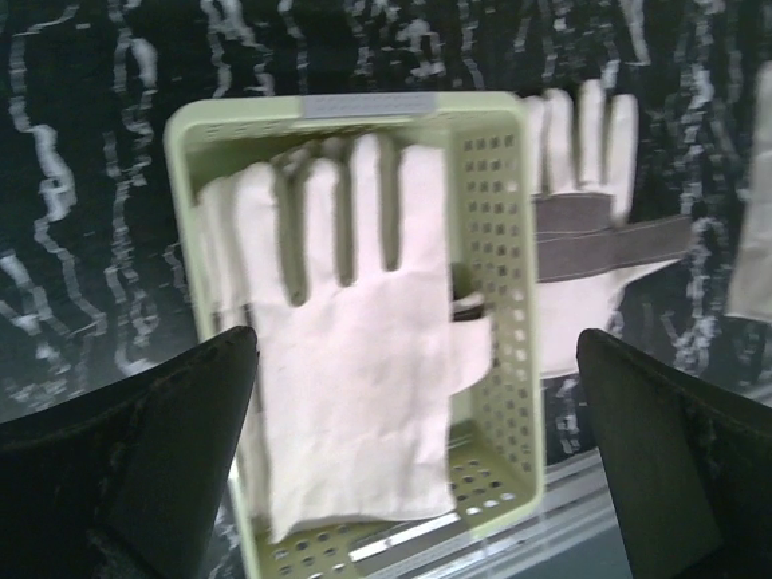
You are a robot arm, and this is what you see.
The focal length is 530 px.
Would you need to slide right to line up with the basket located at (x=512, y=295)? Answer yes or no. yes
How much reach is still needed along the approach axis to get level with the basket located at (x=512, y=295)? about 14.5 centimetres
